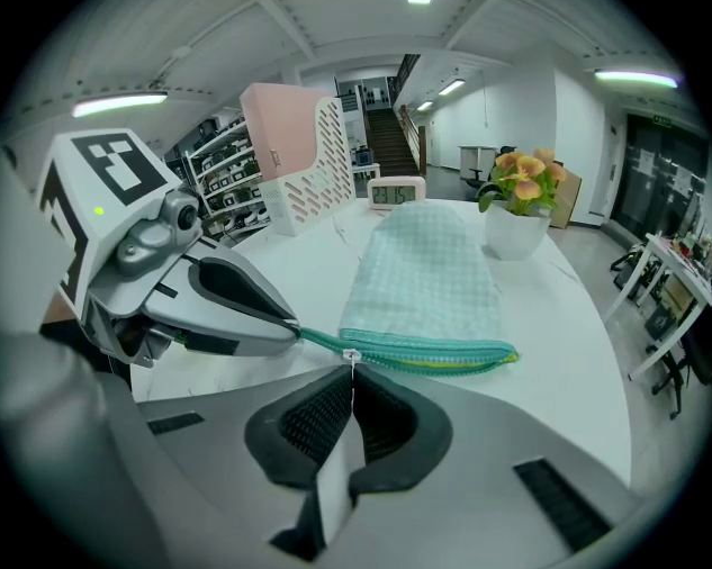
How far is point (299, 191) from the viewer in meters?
0.328

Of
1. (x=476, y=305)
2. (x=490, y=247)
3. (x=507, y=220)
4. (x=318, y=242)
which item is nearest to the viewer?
(x=476, y=305)

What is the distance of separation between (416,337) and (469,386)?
0.176ft

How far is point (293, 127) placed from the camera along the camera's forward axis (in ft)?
0.846

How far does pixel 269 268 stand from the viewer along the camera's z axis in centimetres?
26.8

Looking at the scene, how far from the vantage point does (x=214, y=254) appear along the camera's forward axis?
0.354 ft

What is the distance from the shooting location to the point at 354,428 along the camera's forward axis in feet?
0.304

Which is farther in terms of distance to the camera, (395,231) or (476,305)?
(395,231)

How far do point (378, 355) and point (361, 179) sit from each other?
3.530 m

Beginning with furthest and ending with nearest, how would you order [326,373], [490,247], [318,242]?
[318,242], [490,247], [326,373]

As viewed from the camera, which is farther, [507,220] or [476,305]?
[507,220]

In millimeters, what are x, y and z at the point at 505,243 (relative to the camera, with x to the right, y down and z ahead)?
(192, -52, 174)

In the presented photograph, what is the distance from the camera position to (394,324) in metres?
0.124

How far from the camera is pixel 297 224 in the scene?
349 mm

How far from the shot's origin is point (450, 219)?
0.162 m

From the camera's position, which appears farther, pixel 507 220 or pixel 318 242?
pixel 318 242

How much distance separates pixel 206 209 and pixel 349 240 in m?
3.961

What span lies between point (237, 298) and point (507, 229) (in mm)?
296

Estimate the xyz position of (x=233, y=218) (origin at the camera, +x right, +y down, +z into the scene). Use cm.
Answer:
(-241.6, -128.8, 279.1)

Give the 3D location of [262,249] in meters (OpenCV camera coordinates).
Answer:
(-0.202, -0.076, 0.337)

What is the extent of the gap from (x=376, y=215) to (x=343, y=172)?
0.575 ft

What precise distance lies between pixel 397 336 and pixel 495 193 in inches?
8.39

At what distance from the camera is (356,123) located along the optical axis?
3388 mm
